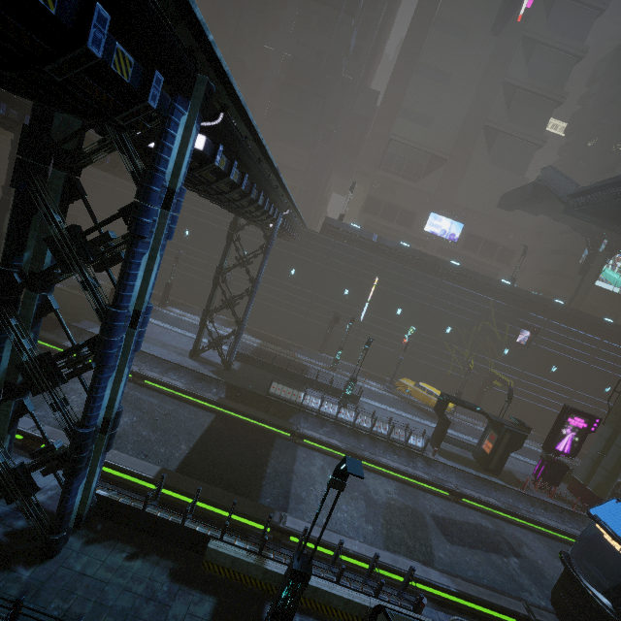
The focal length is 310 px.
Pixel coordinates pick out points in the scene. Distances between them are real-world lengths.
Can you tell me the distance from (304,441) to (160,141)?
16.6 meters

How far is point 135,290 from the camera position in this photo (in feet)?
23.0

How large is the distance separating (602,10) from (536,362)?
48.7 meters

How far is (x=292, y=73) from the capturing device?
4141 centimetres

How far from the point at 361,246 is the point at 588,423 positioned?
2302 centimetres

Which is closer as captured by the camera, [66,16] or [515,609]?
[66,16]

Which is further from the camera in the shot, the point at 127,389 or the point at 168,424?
the point at 127,389

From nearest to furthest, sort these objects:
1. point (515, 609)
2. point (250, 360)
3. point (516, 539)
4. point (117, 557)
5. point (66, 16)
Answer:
point (66, 16)
point (117, 557)
point (515, 609)
point (516, 539)
point (250, 360)

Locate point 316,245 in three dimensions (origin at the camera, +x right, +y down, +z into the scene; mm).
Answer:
(665, -6806, 32750)

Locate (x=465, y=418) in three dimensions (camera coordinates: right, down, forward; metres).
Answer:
(15.12, 10.57, 30.34)

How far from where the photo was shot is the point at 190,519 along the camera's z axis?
9.02 meters

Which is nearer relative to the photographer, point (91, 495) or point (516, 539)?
point (91, 495)

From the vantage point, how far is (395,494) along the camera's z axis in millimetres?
16922

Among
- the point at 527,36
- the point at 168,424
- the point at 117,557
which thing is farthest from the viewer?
the point at 527,36

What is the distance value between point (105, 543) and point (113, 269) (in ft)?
107

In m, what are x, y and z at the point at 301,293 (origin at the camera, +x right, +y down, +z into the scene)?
(-1.00, -1.84, 33.56)

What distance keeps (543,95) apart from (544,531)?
5304cm

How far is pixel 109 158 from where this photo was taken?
79.3ft

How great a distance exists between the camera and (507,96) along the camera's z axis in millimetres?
43844

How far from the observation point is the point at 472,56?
141 feet

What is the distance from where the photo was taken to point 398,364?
96.3ft

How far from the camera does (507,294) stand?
3297 cm

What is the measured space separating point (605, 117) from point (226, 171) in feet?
212
